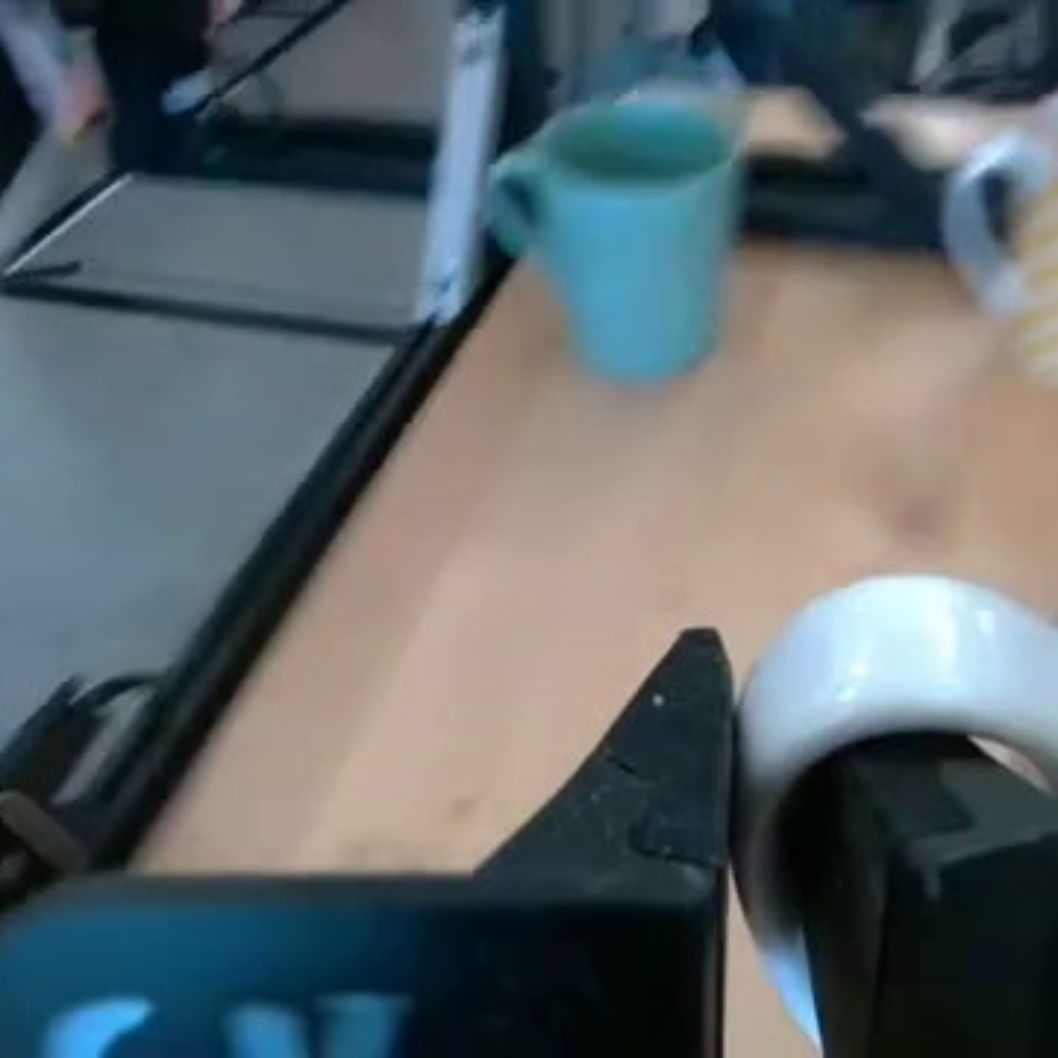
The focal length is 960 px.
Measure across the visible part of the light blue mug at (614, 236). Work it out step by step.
Real span: about 12.0 cm
Opposite edges: (614, 104), (614, 377)
Span in the image = 377 - 104 = 273 px
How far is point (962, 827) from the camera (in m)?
0.063
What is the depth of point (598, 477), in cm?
39.6
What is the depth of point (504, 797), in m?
0.297
